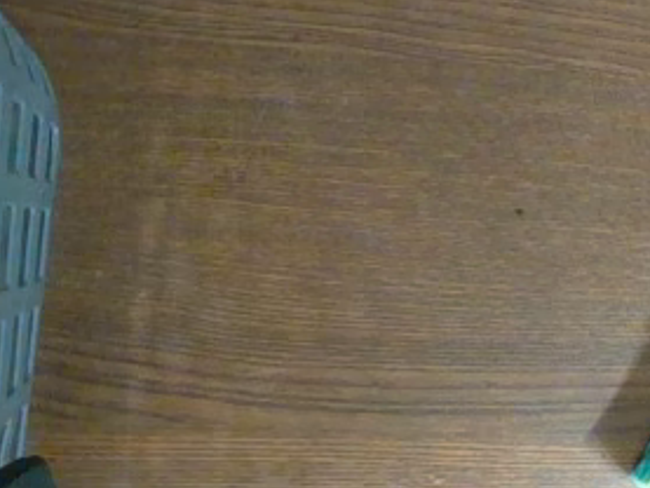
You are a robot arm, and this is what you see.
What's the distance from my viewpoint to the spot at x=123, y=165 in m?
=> Around 0.349 m
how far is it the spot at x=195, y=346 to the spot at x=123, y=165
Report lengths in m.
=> Around 0.085 m
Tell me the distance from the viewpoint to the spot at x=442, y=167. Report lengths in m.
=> Around 0.348 m
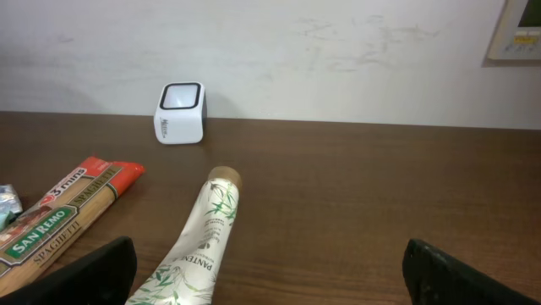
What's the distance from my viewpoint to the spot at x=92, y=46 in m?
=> Around 0.594 m
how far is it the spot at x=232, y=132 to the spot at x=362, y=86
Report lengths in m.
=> Around 0.287 m
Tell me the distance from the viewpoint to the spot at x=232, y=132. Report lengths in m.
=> Around 0.573 m
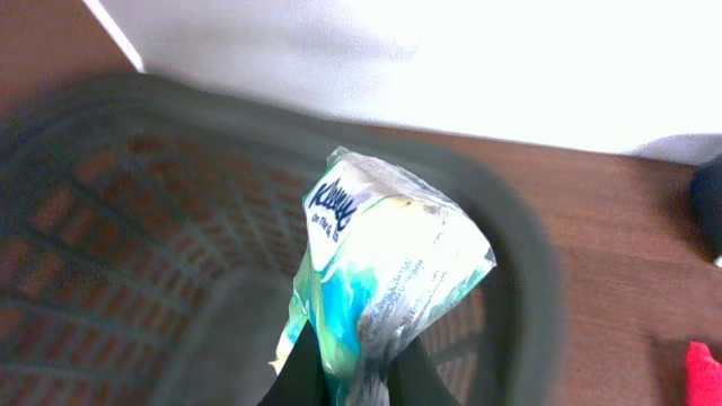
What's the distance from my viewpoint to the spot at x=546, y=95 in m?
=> Around 0.436 m
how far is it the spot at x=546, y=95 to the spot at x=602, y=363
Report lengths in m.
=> Around 0.305 m
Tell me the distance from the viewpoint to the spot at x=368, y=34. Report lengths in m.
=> Around 0.419 m
